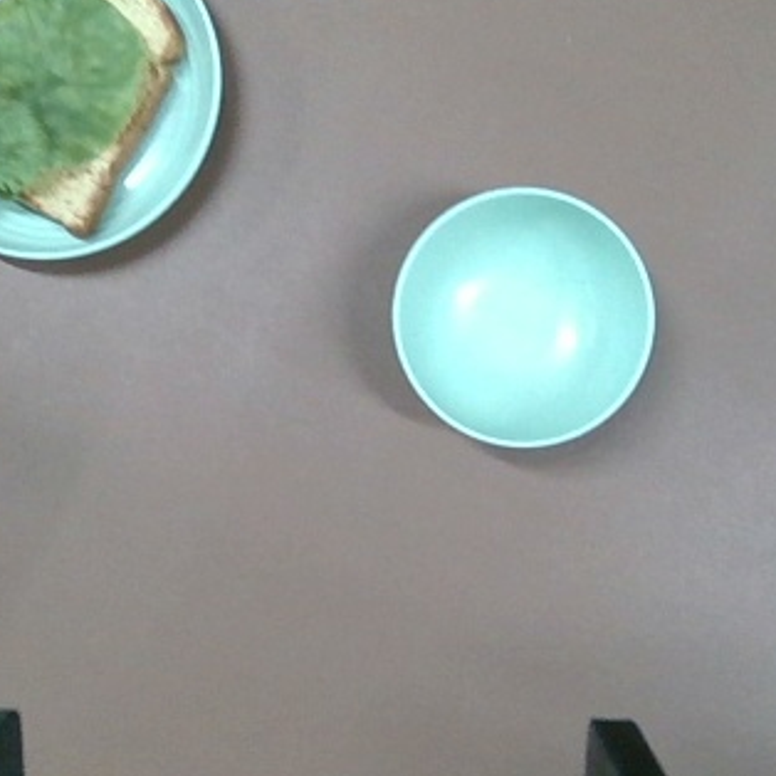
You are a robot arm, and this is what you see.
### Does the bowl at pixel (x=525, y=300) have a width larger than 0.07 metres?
yes

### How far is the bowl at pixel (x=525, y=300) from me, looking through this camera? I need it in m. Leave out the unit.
0.539

